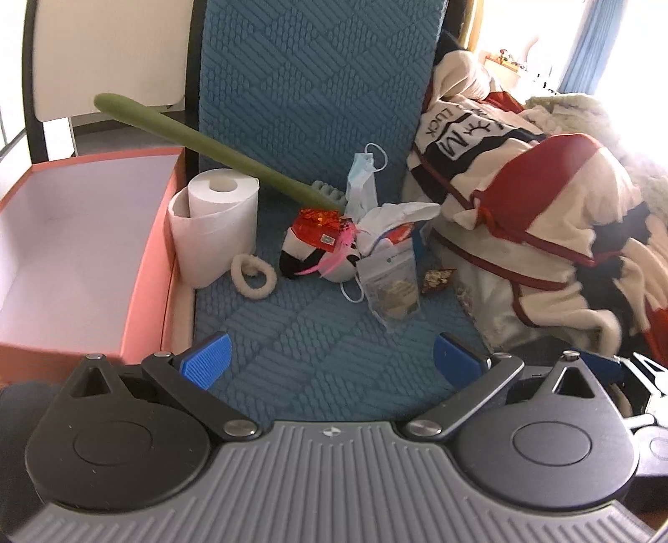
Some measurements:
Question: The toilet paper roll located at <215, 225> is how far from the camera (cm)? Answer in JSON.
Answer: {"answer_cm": 34.1}

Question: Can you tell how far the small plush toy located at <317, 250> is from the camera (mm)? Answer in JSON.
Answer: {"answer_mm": 405}

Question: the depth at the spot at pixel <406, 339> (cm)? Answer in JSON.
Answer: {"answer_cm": 39.5}

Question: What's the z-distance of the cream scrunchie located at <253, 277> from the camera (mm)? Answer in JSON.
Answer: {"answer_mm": 418}

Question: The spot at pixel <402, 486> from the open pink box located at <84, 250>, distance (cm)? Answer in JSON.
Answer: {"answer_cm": 52.1}

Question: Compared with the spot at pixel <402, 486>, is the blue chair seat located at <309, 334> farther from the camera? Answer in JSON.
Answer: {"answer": true}

